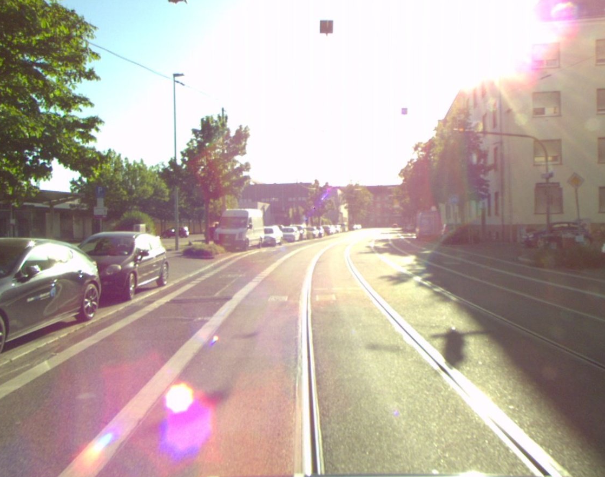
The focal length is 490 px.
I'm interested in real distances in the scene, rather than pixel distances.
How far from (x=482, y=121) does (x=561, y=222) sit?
11830 mm

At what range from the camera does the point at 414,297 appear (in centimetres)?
1060

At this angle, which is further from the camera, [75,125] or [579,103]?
[579,103]

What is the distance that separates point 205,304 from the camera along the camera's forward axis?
10.6m

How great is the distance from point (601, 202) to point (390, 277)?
24099 mm

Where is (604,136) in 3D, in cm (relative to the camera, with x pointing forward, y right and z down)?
(3147, 1921, -652)

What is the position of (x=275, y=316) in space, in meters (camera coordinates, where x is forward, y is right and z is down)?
(9.08, -0.51, 1.43)

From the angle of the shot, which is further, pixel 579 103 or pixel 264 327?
pixel 579 103

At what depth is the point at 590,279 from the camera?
45.7ft

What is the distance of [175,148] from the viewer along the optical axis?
28.1m

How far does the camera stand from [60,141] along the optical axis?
1164 centimetres

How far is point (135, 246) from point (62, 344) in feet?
14.7

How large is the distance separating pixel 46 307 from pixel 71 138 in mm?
7944

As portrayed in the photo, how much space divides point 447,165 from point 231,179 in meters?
15.8

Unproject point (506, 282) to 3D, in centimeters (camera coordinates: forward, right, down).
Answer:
(1308, 537, 115)

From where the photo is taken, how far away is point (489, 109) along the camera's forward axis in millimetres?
37251

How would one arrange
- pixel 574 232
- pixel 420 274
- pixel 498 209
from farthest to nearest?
pixel 498 209
pixel 574 232
pixel 420 274

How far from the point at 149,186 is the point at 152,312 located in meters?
52.4

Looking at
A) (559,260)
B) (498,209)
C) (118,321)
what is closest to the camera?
(118,321)

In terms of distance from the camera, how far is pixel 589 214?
104ft

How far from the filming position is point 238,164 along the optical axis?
79.3ft

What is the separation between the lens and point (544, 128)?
32011 mm

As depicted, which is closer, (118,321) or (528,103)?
(118,321)
